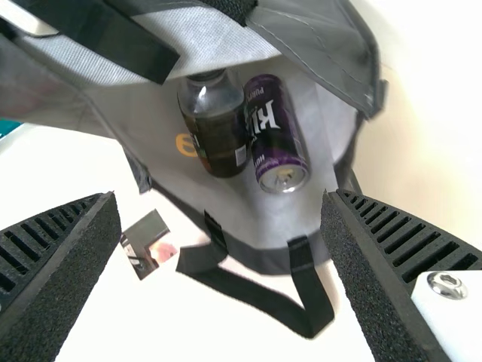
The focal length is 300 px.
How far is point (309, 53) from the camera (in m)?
0.155
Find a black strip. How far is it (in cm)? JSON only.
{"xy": [91, 23], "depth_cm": 14.3}
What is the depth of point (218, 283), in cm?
32.7
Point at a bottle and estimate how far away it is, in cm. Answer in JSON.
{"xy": [212, 96], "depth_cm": 28.0}
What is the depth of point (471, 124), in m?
0.354
